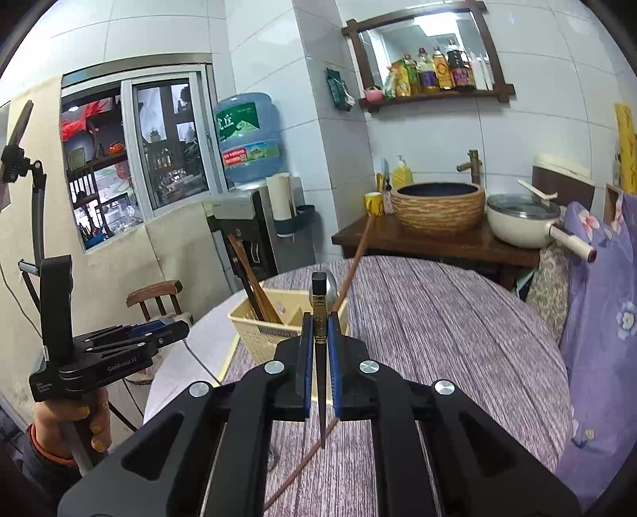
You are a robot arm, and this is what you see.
**Question:** Under 550 mm from the camera, the spot at column 518, row 171? Write 1 for yes and 0 for no.
**Answer:** 0

**Question:** Can you see whether the spot at column 235, row 439 or the spot at column 359, row 317 is farther from the camera?
**Answer:** The spot at column 359, row 317

**Question:** How far does the camera sit from the spot at column 419, row 395? In millimetres, please.
**Answer:** 64 mm

**Question:** Which is closer: the spot at column 419, row 329, the spot at column 366, row 159?
**Answer:** The spot at column 419, row 329

**Question:** How far do you reckon the spot at column 419, row 395 is from the spot at column 366, row 159? In millimetres, please.
**Answer:** 1244 mm

**Question:** If I'm looking through this camera, how far away is the spot at column 370, row 197? In millimetres, please.
**Answer:** 1125 mm

**Question:** How far from the spot at column 518, row 171 is the spot at column 370, row 197? In millimetres, please.
**Answer:** 739 mm

**Question:** Work out how far the spot at column 419, row 329 is from the spot at column 235, row 439. In millimetres, please.
**Answer:** 432 mm

